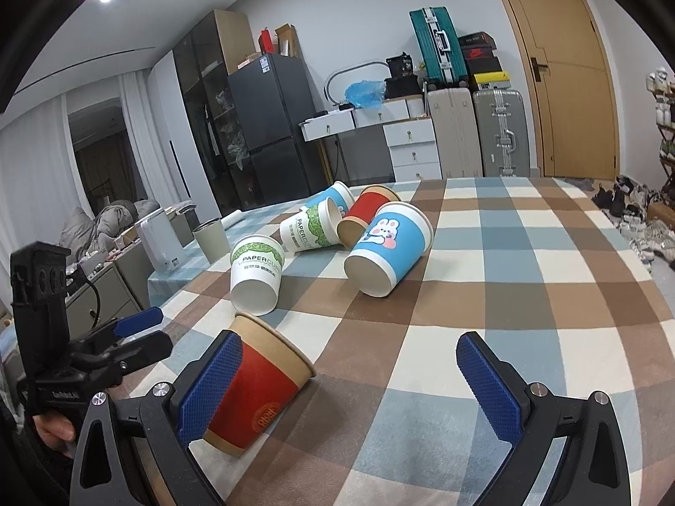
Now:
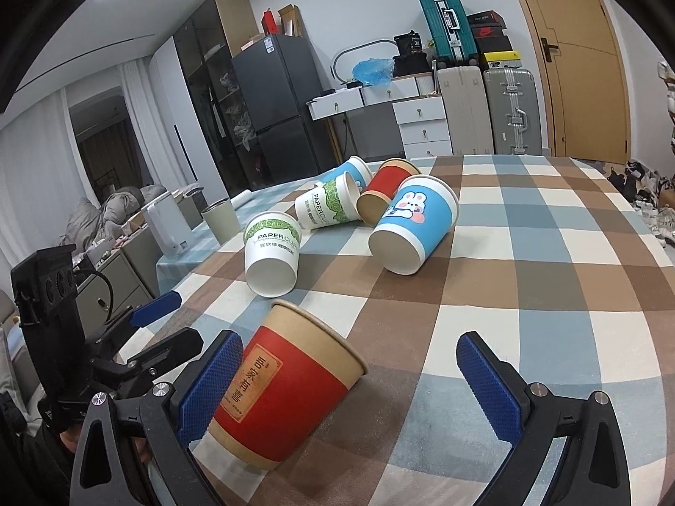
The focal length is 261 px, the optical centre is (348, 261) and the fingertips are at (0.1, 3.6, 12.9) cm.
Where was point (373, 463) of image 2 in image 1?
[337, 468]
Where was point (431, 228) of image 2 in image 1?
[403, 253]
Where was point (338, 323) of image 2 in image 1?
[313, 341]
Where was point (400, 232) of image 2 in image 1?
[372, 257]
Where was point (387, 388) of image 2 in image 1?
[354, 400]
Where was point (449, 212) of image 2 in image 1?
[421, 237]
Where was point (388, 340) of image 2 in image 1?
[358, 357]
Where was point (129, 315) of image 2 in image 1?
[113, 324]
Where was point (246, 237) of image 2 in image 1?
[232, 258]
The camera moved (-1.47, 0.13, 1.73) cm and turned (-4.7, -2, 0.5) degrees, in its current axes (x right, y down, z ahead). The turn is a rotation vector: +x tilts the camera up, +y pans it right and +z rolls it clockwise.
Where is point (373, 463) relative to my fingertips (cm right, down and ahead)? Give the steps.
Match in image 1: (337, 468)
Lens distortion: too large to triangulate
Estimated depth: about 11.6 cm
Right of the camera: about 1.4 cm
Down from the camera: about 11.6 cm
Offset = (right, down, depth) - fingertips = (1.4, 11.6, 11.6) - (0.1, 3.6, 12.9) = (1.3, 8.0, -1.3) cm
Is that point where the fingertips would close? no
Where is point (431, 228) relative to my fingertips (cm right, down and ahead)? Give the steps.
Match in image 1: (403, 253)
Lens distortion: too large to triangulate
Estimated depth: about 23.1 cm
Right of the camera: about 7.6 cm
Down from the camera: about -3.1 cm
Offset = (right, down, depth) - fingertips = (7.6, -3.1, 23.1) - (0.1, 3.6, 12.9) = (7.5, -6.7, 10.2) cm
Is that point where the fingertips would close? no
